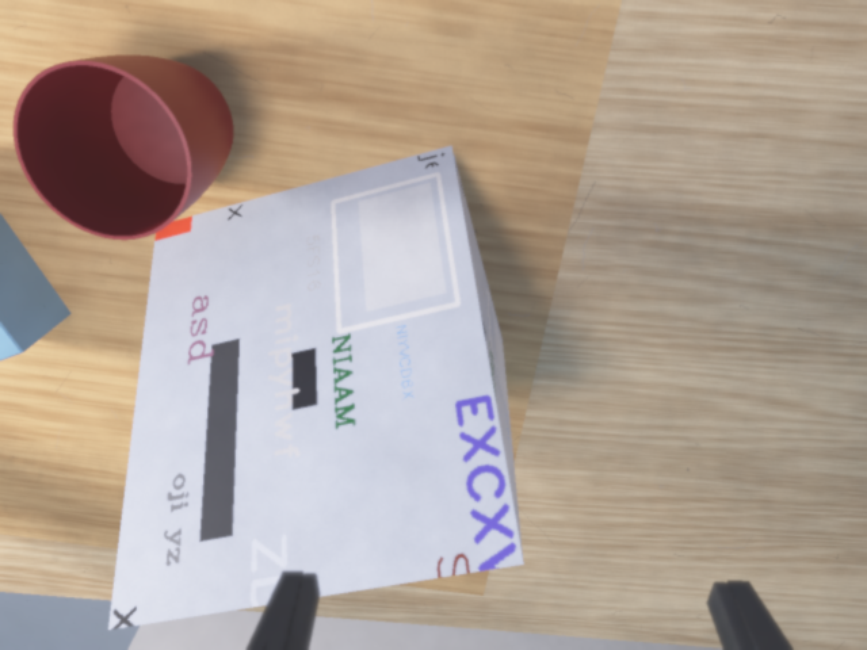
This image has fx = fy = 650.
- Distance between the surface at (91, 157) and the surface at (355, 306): 0.132 m
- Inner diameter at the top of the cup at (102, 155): 0.062 m
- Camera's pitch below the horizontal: 63°
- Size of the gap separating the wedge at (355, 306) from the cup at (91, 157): 0.016 m
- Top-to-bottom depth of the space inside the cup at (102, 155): 0.061 m
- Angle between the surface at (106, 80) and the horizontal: 81°
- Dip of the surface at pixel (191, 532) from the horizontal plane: 55°
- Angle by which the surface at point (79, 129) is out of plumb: 5°
